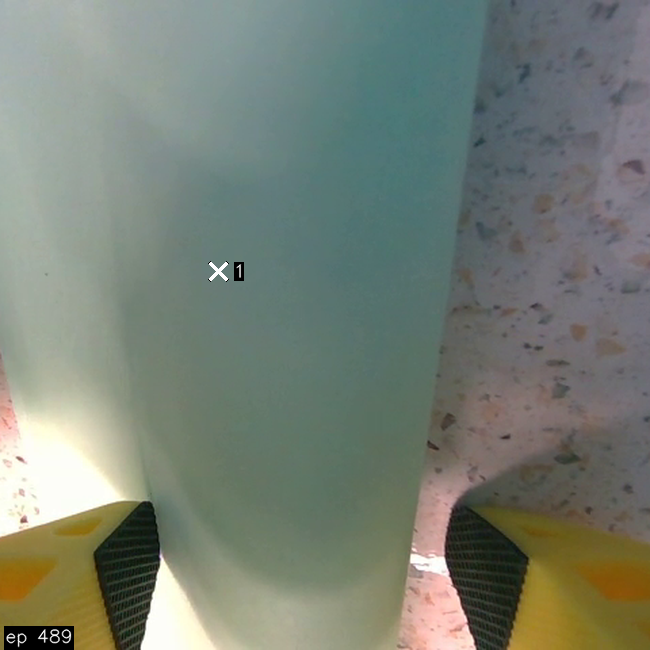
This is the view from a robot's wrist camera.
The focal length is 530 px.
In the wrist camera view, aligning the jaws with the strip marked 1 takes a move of 1.4 cm to the left and 4.4 cm up.
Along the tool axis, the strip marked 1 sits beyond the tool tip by 1.0 cm.
